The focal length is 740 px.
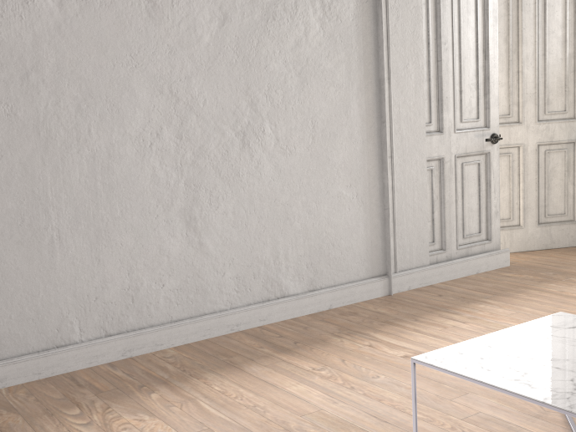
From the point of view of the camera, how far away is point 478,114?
558 centimetres

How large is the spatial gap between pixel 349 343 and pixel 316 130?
138 centimetres

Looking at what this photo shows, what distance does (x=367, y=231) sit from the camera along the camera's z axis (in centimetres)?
501

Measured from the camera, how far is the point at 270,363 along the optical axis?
3.85 m

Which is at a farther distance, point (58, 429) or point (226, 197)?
point (226, 197)

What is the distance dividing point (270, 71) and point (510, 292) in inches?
85.8

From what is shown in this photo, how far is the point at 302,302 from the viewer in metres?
4.70

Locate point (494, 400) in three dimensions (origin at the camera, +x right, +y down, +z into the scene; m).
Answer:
(0.89, 0.80, 3.23)

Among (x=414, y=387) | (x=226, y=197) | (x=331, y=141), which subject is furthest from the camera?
(x=331, y=141)

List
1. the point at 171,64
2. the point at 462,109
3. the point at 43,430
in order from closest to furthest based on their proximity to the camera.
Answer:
the point at 43,430
the point at 171,64
the point at 462,109

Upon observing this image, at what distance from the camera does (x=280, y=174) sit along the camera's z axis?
456 cm

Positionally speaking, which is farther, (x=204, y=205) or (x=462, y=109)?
(x=462, y=109)

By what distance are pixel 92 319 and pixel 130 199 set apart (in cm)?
68

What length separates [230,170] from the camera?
4.36 meters

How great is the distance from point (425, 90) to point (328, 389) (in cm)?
259

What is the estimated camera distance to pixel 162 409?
3285mm

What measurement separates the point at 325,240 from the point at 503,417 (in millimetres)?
1980

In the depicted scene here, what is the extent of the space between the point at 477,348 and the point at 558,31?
4.26 meters

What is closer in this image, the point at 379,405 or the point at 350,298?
the point at 379,405

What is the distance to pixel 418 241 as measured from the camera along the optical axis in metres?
5.29

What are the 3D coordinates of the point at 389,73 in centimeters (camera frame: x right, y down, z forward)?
(67, -94, 499)

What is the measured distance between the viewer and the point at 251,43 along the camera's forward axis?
437 centimetres

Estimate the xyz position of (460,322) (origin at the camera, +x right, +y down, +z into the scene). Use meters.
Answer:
(1.01, 0.62, 4.41)
